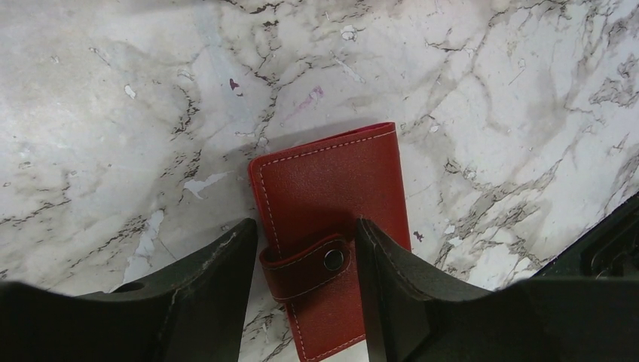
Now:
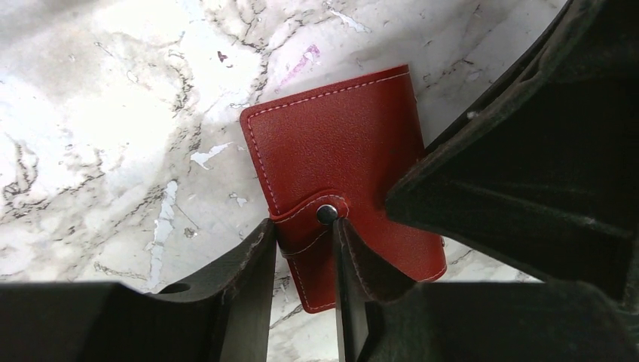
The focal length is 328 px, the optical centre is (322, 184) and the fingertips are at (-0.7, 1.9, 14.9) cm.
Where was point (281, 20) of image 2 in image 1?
[293, 60]
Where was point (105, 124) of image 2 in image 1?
[84, 141]
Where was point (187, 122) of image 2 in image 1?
[186, 147]
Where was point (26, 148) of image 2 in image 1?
out of view
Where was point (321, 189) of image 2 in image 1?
[327, 234]
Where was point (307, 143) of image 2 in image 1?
[313, 192]
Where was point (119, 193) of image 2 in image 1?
[86, 225]
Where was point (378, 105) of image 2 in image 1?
[373, 159]
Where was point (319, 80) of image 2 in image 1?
[320, 118]
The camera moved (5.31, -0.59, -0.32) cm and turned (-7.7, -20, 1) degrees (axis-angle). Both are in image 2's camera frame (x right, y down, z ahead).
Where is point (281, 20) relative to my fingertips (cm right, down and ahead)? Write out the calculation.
Match in image 1: (293, 60)
Lens distortion: small
Without the rotation = (293, 60) rotated by (7.7, 20, -1) degrees = (409, 1)
Parallax in x = 409 - 281 = 128 px
Pixels from centre = 409 - 322 = 87 px
Depth = (focal length * move right - pixels from centre * move ahead) / parallax = (328 * 5.31 - 87 * (-0.32)) / 128 = (1741.68 - (-27.84)) / 128 = 1769.52 / 128 = 13.8 cm
Right of the camera = (x - centre x) * depth / focal length = (281 - 322) * 13.8 / 328 = -1.7 cm
Down from the camera = (y - centre y) * depth / focal length = (20 - 184) * 13.8 / 328 = -6.9 cm
Offset = (right, down, depth) - fingertips = (-1.7, -6.9, 13.8) - (-0.7, 1.9, 14.9) = (-1.0, -8.8, -1.1) cm
Would closing now pinch that exact spot? no
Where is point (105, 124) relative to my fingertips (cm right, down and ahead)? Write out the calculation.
Match in image 1: (84, 141)
Lens distortion: small
Without the rotation = (84, 141) rotated by (7.7, 20, -1) degrees = (224, 108)
Parallax in x = 224 - 105 = 119 px
Pixels from centre = 224 - 322 = -98 px
Depth = (focal length * move right - pixels from centre * move ahead) / parallax = (328 * 5.31 - (-98) * (-0.32)) / 119 = (1741.68 - 31.36) / 119 = 1710.32 / 119 = 14.4 cm
Right of the camera ≈ -9.7 cm
Down from the camera ≈ -2.7 cm
Offset = (right, down, depth) - fingertips = (-9.7, -2.7, 14.4) - (-0.7, 1.9, 14.9) = (-9.0, -4.6, -0.5) cm
Would closing now pinch that exact spot? no
